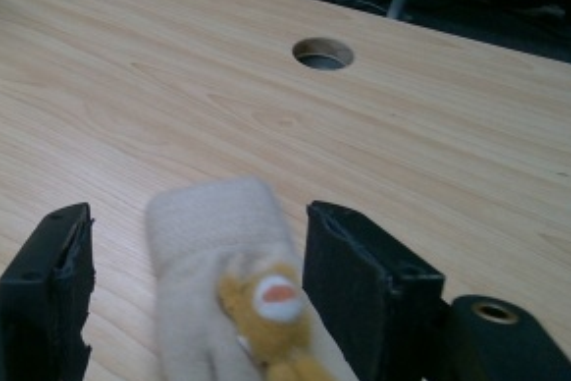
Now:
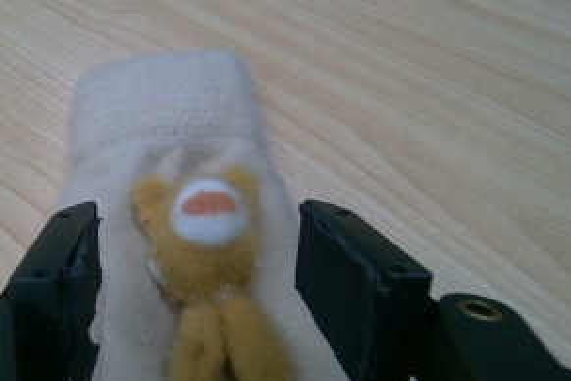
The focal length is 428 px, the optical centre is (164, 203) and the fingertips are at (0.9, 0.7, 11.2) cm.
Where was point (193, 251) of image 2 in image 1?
[273, 326]
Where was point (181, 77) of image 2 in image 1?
[230, 200]
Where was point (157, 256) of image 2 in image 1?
[246, 332]
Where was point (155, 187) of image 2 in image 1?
[231, 283]
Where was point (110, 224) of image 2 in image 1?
[204, 313]
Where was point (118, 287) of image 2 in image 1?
[225, 356]
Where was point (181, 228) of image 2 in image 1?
[262, 311]
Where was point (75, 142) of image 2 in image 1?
[159, 252]
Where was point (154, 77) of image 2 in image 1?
[211, 201]
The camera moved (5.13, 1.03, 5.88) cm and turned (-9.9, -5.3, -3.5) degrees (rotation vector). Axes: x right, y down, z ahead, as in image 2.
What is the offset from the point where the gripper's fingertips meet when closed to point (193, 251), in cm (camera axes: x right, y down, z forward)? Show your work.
Match in image 1: (273, 326)
Lens distortion: small
With the camera's turn undone = (273, 326) rotated by (9.9, 5.3, 3.5) degrees = (306, 259)
Shift in x = 306 - 193 = 113 px
Pixels from centre = 306 - 164 = 142 px
Depth = (focal length × move right - pixels from centre × move ahead) / shift = (428 × 5.13 - 142 × 5.88) / 113 = (2195.64 - 834.96) / 113 = 1360.68 / 113 = 12.0 cm
Right of the camera = (x - centre x) × depth / focal length = (193 - 164) × 12.0 / 428 = 0.8 cm
Down from the camera = (y - centre y) × depth / focal length = (251 - 203) × 12.0 / 428 = 1.3 cm
From the fingertips = (right, down, depth) - fingertips = (0.8, 1.3, 12.0) - (0.9, 0.7, 11.2) = (-0.1, 0.6, 0.8) cm
Between the fingers? maybe
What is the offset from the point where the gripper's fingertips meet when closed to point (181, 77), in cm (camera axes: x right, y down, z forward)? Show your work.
Match in image 1: (230, 200)
Lens distortion: small
With the camera's turn undone = (230, 200) rotated by (9.9, 5.3, 3.5) degrees = (275, 130)
Shift in x = 275 - 181 = 94 px
Pixels from centre = 275 - 164 = 111 px
Depth = (focal length × move right - pixels from centre × move ahead) / shift = (428 × 5.13 - 111 × 5.88) / 94 = (2195.64 - 652.68) / 94 = 1542.96 / 94 = 16.4 cm
Right of the camera = (x - centre x) × depth / focal length = (181 - 164) × 16.4 / 428 = 0.7 cm
Down from the camera = (y - centre y) × depth / focal length = (77 - 203) × 16.4 / 428 = -4.8 cm
From the fingertips = (right, down, depth) - fingertips = (0.7, -4.8, 16.4) - (0.9, 0.7, 11.2) = (-0.2, -5.5, 5.2) cm
Between the fingers? no
